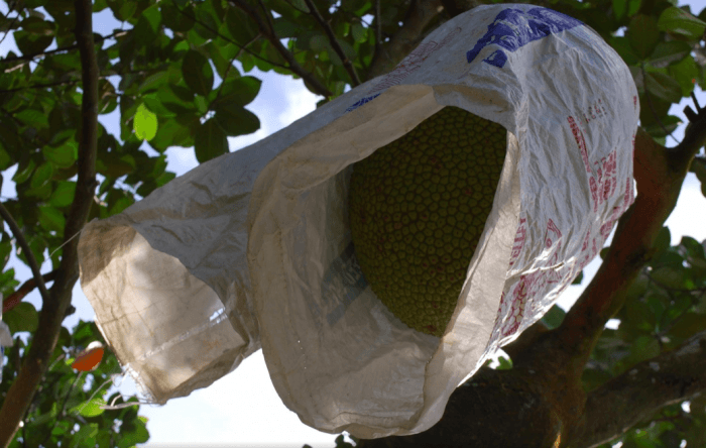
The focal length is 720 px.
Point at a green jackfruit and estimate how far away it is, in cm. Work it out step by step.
Position in the image: (426, 213)
Edges: (395, 314), (456, 108)
Apparent size = √((456 − 395)² + (314 − 108)²) = 215 px
Real size ≈ 25.0 cm
Distance = focal length × real size ÷ apparent size = 720 × 25.0 ÷ 215 = 83.7 cm
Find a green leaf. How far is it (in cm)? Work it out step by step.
Position in the image: (239, 91)
Edges: (211, 105), (261, 83)
Apparent size = √((261 − 211)² + (105 − 83)²) = 55 px
Real size ≈ 9.0 cm
Distance = focal length × real size ÷ apparent size = 720 × 9.0 ÷ 55 = 117.8 cm
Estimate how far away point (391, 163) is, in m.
0.863
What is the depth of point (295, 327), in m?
0.864
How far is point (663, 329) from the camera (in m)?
1.519
